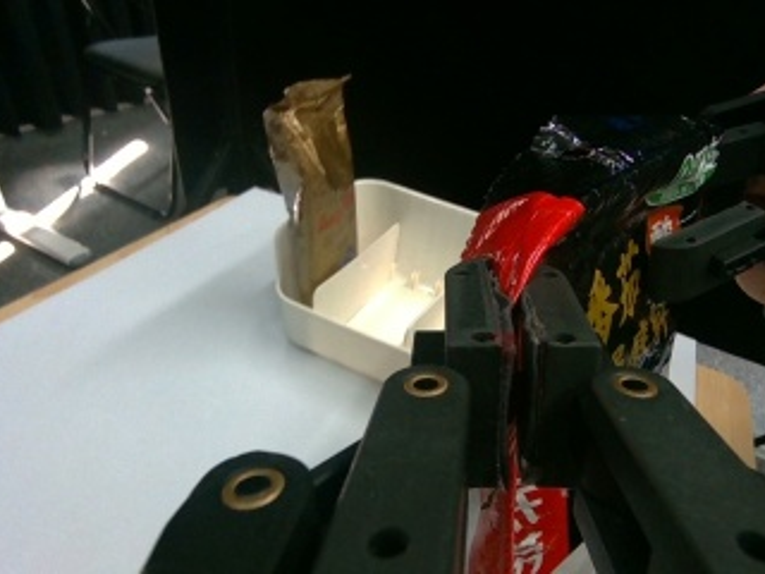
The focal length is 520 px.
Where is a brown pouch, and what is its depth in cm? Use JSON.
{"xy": [314, 180], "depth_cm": 34.4}
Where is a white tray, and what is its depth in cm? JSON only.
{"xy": [340, 328], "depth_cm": 36.2}
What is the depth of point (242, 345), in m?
0.401
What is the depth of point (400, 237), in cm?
46.6
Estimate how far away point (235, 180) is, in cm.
152.4
